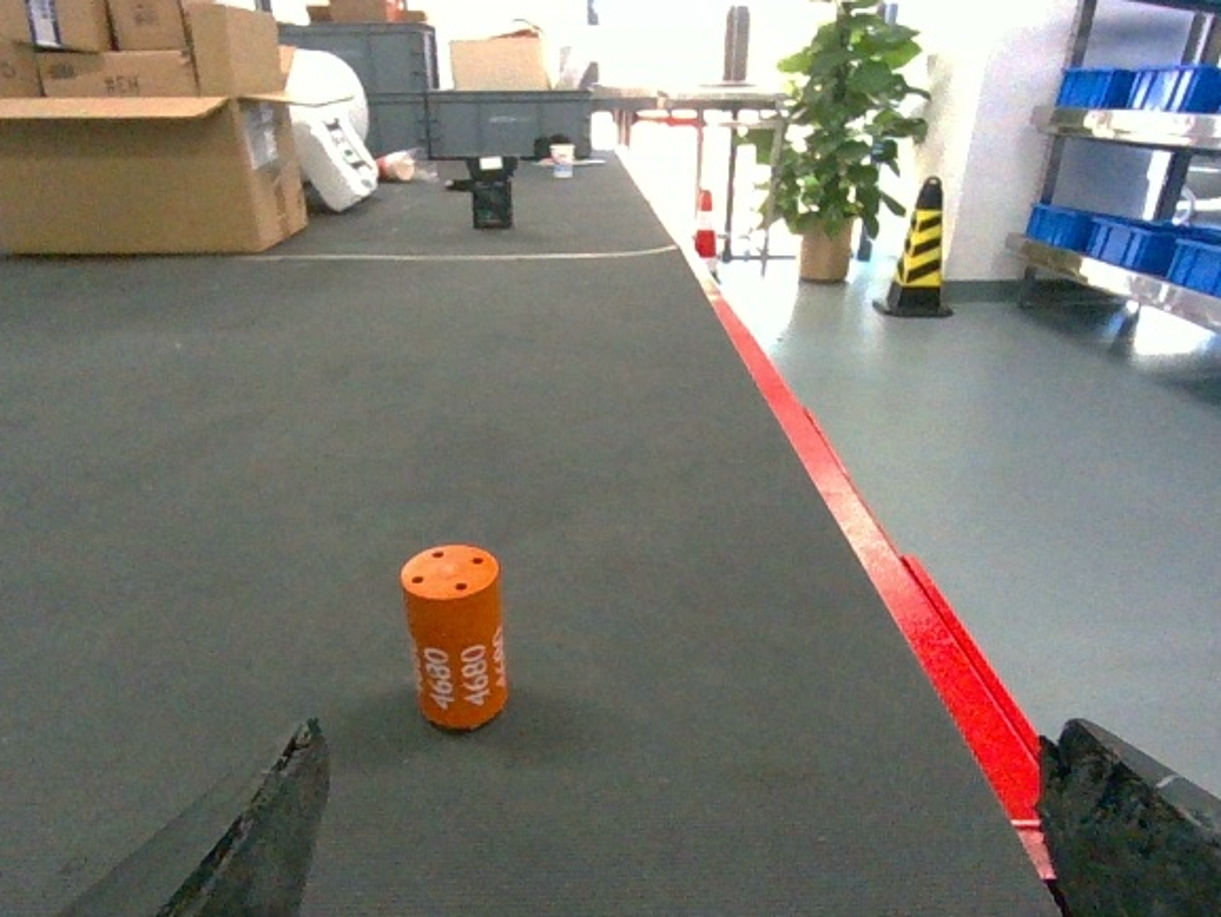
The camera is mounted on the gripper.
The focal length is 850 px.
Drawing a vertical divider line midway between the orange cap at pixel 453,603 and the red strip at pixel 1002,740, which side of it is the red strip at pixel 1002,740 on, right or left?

Right

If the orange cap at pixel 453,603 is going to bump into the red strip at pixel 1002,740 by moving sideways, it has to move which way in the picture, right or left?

Right

